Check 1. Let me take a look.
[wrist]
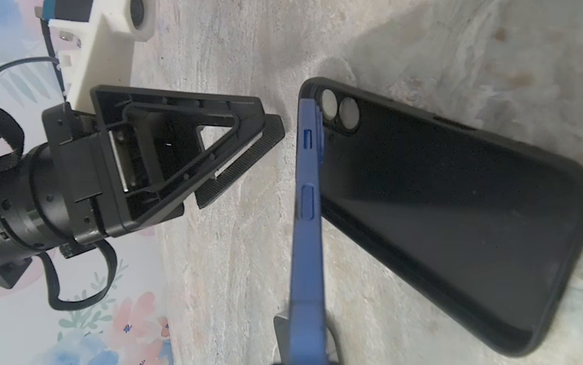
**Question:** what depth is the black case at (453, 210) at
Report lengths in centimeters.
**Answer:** roughly 16.0 centimeters

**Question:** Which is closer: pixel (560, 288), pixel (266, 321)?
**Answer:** pixel (560, 288)

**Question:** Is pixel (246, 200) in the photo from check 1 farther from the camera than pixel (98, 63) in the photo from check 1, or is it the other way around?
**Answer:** pixel (246, 200) in the photo from check 1

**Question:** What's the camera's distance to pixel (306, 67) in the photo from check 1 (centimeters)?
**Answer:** roughly 23.4 centimeters

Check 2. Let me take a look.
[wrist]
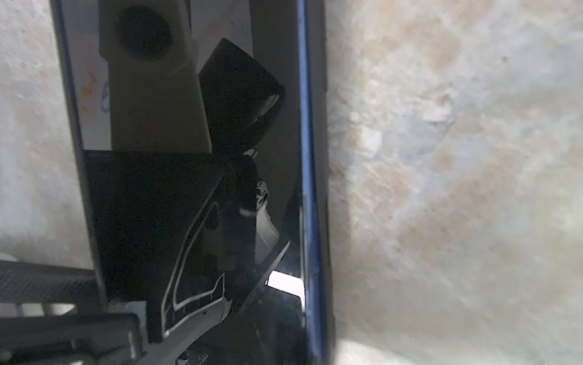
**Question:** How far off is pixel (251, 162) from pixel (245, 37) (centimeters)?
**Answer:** roughly 2.9 centimeters

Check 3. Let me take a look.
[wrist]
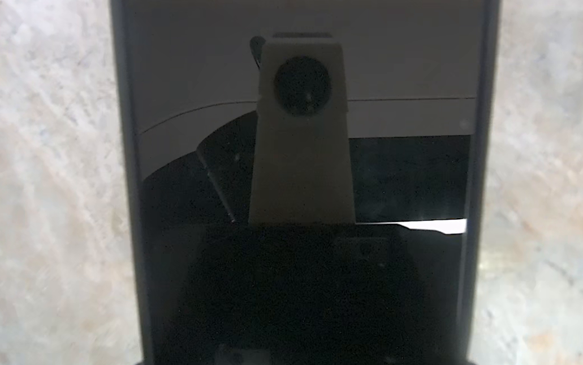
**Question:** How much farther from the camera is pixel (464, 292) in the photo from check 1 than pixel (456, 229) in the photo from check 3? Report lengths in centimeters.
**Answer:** 6.2 centimeters

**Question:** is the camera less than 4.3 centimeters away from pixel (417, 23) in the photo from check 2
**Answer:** no

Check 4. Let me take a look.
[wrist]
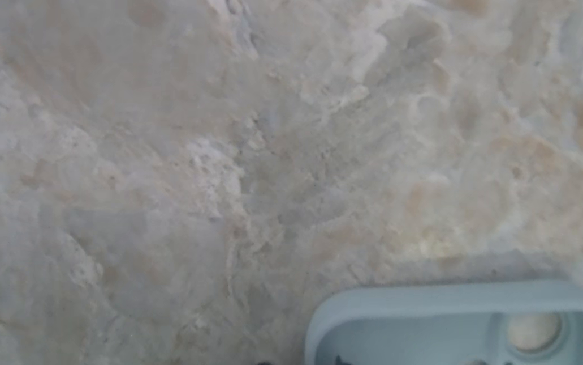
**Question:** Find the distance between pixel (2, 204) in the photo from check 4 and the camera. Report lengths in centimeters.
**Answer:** roughly 9.5 centimeters

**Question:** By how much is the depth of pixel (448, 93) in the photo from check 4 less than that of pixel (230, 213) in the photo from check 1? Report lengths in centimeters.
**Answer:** 28.1 centimeters

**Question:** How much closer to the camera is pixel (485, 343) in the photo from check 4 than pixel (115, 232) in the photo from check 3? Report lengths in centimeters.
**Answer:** 2.7 centimeters

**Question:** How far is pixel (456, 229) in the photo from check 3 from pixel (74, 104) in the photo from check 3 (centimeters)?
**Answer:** roughly 11.7 centimeters

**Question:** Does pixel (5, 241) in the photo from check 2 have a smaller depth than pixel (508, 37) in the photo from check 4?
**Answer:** no

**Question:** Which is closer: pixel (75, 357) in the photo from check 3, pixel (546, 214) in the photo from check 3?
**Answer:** pixel (546, 214) in the photo from check 3

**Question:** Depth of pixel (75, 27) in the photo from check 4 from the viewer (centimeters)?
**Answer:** roughly 8.5 centimeters

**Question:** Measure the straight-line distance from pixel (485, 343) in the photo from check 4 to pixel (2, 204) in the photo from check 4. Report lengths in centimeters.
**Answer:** roughly 12.5 centimeters

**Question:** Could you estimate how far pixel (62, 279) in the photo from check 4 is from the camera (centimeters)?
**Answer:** roughly 9.9 centimeters

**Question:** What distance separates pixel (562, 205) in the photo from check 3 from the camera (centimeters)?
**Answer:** roughly 11.0 centimeters

